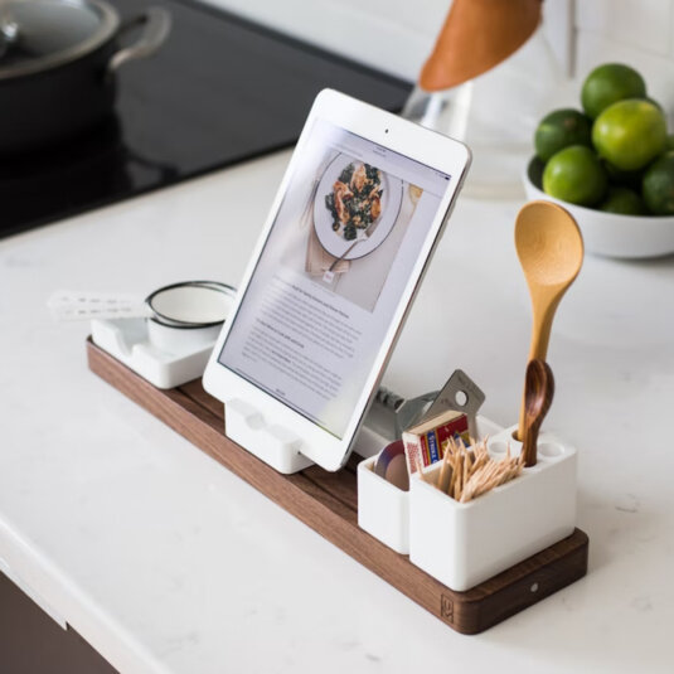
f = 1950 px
**Question:** Actual length of the tablet near (337, 275), please. Give it in centimetres. Answer in JSON.
**Answer:** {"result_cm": 21.0}

**Question:** In the actual world, the tablet near (337, 275) is how far from the wooden utensil near (546, 268) in centimetres? Answer in JSON.
**Answer:** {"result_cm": 12.6}

**Question:** Can you tell how far the white ceramic utensil caddy near (476, 520) is from the camera in centimetres? Answer in JSON.
**Answer:** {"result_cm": 102.3}

**Question:** Find the real distance, not the image one, between the white ceramic utensil caddy near (476, 520) and the toothpick bundle near (473, 470). Give it in centimetres. Answer in JSON.
**Answer:** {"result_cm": 2.8}

**Question:** Any idea how wide the white ceramic utensil caddy near (476, 520) is in centimetres? Answer in JSON.
**Answer:** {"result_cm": 11.5}

